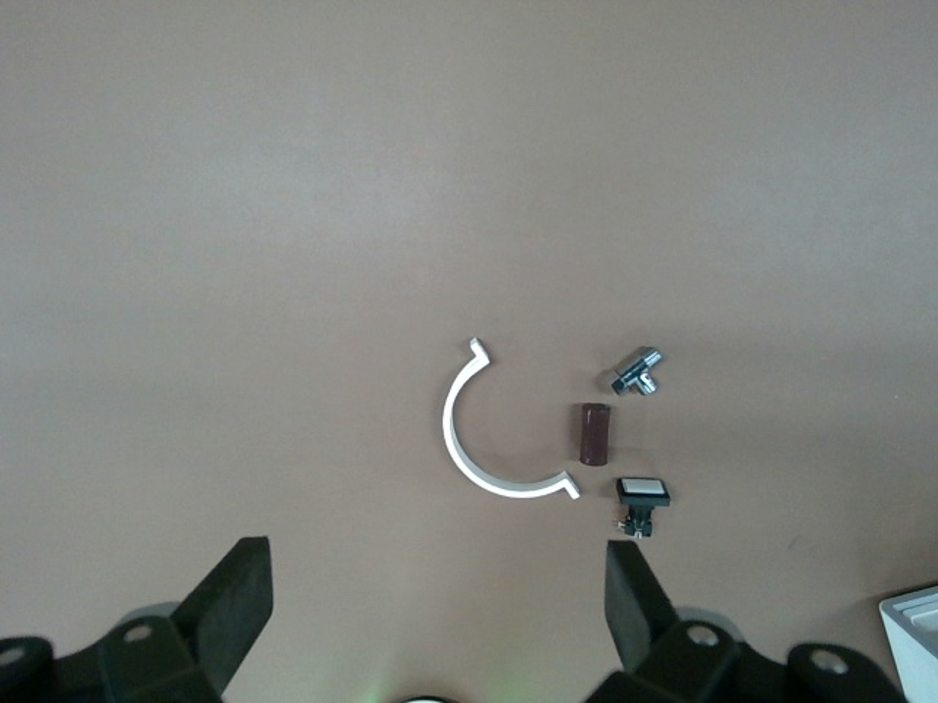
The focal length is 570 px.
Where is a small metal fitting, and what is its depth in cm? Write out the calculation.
Position in the image: (633, 377)
Endpoints: (633, 388), (641, 348)
Apparent span = sqrt((641 - 633)^2 + (388 - 348)^2) = 41 px
True span: about 4.4 cm
Depth = focal length * true span / apparent span = 570 * 4.4 / 41 = 61.2 cm
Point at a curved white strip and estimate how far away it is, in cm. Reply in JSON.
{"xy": [562, 482], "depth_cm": 60.1}
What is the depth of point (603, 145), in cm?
55.6
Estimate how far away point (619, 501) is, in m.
0.622
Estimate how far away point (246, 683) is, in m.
0.701
